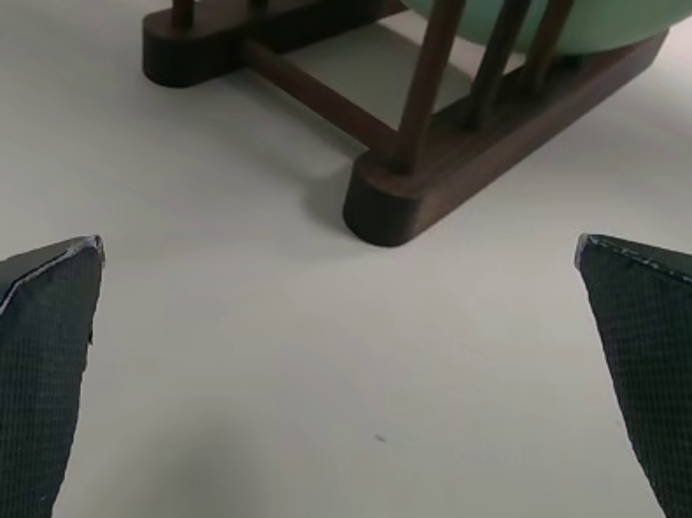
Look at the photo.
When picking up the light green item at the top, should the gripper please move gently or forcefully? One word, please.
Gently
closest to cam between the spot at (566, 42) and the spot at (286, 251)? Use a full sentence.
In this photo, of the spot at (566, 42) and the spot at (286, 251), the one closer to the camera is the spot at (286, 251).
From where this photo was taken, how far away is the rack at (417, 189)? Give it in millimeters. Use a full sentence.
The camera sees the rack at (417, 189) at a depth of 204 millimetres.
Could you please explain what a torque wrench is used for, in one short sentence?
A torque wrench is used to tighten a nut or bolt to a specific torque.
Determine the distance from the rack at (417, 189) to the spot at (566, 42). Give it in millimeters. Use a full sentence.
The distance of the rack at (417, 189) from the spot at (566, 42) is about 104 millimetres.
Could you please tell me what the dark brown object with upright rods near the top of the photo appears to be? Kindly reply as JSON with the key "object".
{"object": "wooden rack"}
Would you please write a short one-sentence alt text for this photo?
A gripper's two dark fingers reach over a pale surface towards a wooden rack holding something light green.
